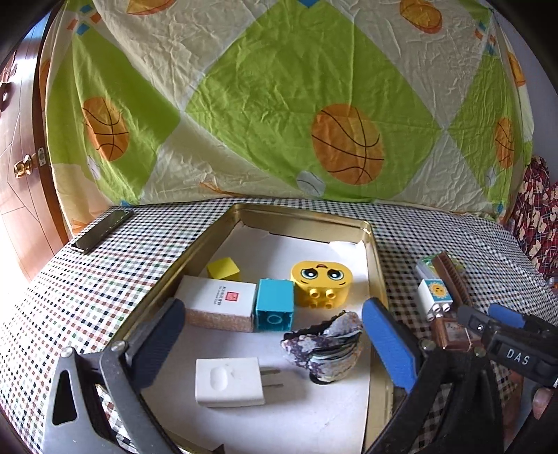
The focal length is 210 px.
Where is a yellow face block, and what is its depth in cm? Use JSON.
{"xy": [322, 284], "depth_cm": 19.2}
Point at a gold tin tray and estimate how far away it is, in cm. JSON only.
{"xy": [305, 224], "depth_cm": 29.6}
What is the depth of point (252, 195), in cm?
44.6
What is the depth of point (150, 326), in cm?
7.6
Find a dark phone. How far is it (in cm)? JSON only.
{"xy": [107, 222], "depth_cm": 35.4}
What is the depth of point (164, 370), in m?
0.137
